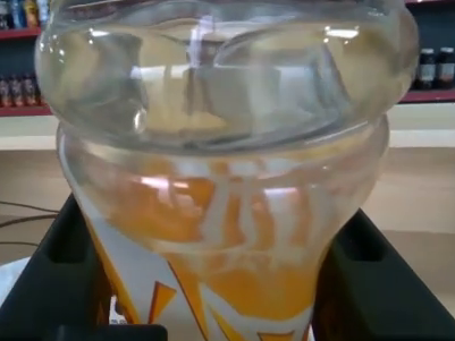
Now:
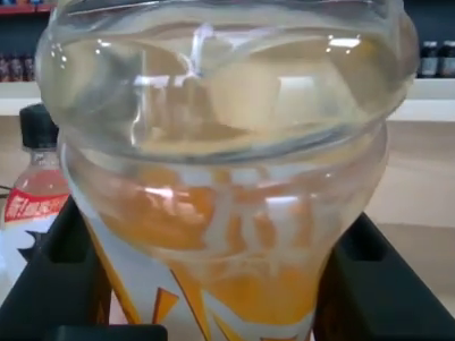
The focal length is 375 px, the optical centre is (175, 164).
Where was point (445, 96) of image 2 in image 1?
[414, 125]
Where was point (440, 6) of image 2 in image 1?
[434, 14]
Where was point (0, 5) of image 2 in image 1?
[12, 28]
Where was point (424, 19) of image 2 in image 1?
[420, 27]
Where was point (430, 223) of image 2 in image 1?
[416, 229]
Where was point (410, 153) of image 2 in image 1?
[394, 169]
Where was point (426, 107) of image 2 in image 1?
[397, 135]
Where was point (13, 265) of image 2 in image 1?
hidden
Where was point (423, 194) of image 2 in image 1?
[408, 203]
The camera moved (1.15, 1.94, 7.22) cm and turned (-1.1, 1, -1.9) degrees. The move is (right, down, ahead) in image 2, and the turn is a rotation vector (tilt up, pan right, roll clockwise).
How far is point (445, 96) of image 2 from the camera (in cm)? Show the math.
In image 1: (414, 125)
Lens distortion: small
Without the rotation = (414, 125) rotated by (1.1, -1, 1.9) degrees = (407, 126)
Disparity in x = 407 − 445 = -38 px
Pixels from centre = 407 − 175 = 232 px
Depth = (focal length × move right − pixels from centre × move ahead) ÷ disparity = (375 × 1.15 − 232 × 7.22) ÷ (-38) = (431.25 − 1675.04) ÷ (-38) = -1243.79 ÷ (-38) = 32.7 cm
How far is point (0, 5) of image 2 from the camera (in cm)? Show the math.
In image 1: (12, 28)
Lens distortion: small
Without the rotation = (12, 28) rotated by (1.1, -1, 1.9) degrees = (8, 13)
Disparity in x = 8 − 0 = 8 px, too small to triangulate
Depth ≈ 192.1 cm
